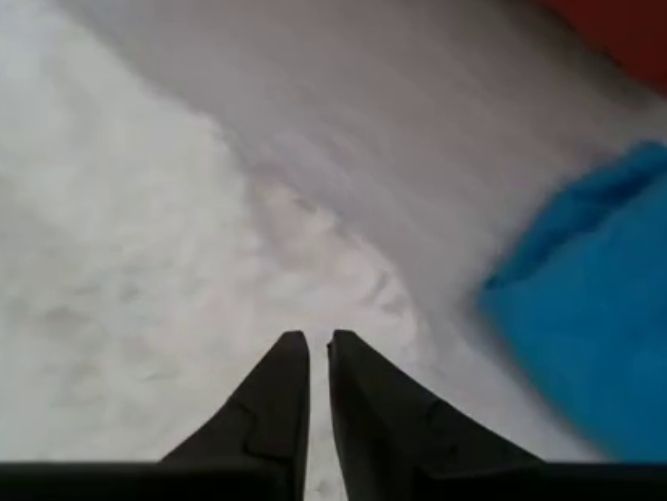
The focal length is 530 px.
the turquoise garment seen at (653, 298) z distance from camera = 25.7 centimetres
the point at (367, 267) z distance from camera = 27.1 centimetres
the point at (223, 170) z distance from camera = 26.9 centimetres
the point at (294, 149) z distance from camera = 28.1 centimetres
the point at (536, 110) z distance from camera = 31.6 centimetres
